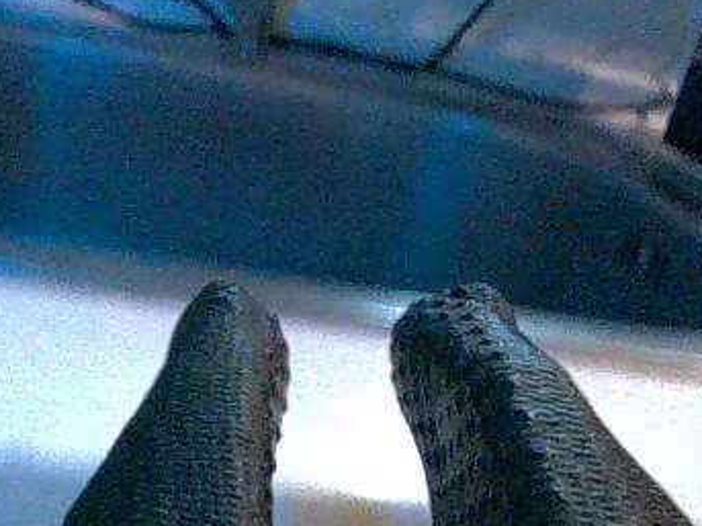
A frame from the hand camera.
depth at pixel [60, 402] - 14 cm
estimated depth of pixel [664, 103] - 66 cm
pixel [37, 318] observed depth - 16 cm
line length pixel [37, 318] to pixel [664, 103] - 60 cm
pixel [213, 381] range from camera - 8 cm
